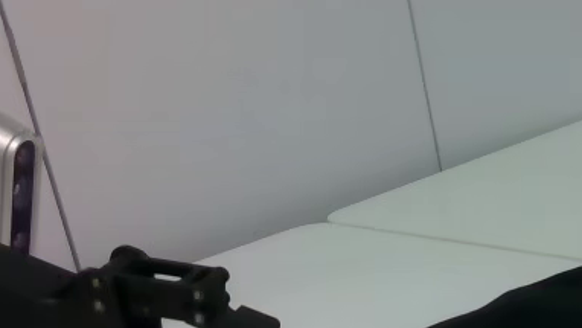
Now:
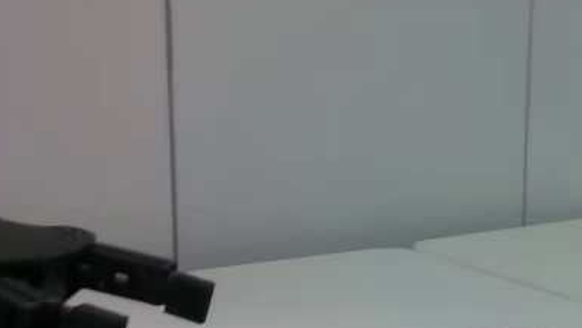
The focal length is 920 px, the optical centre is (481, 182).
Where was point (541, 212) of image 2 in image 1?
[455, 151]
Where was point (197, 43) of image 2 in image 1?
[47, 56]
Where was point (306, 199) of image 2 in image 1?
[206, 191]
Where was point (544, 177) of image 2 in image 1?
[451, 116]
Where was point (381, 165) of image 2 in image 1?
[277, 140]
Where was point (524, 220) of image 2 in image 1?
[440, 164]
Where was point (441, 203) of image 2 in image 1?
[349, 165]
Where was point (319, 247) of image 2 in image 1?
[231, 237]
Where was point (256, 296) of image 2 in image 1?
hidden
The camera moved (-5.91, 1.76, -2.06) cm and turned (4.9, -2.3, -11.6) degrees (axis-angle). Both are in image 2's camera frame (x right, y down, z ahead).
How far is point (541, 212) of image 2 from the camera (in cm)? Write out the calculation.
In image 1: (455, 151)
Lens distortion: small
With the camera's turn undone = (455, 151) rotated by (-4.9, 2.3, 11.6) degrees = (491, 228)
Disparity in x = 491 - 541 = -50 px
Pixels from centre = 491 - 481 = 10 px
Depth = (focal length * move right - pixels from centre * move ahead) / disparity = (920 * (-5.91) - 10 * (-2.06)) / (-50) = (-5437.2 - (-20.6)) / (-50) = -5416.6 / (-50) = 108.3 cm
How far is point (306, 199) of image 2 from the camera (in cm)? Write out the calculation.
In image 1: (206, 191)
Lens distortion: small
With the camera's turn undone = (206, 191) rotated by (-4.9, 2.3, 11.6) degrees = (241, 217)
Disparity in x = 241 - 306 = -65 px
Pixels from centre = 241 - 481 = -240 px
Depth = (focal length * move right - pixels from centre * move ahead) / disparity = (920 * (-5.91) - (-240) * (-2.06)) / (-65) = (-5437.2 - 494.4) / (-65) = -5931.6 / (-65) = 91.3 cm
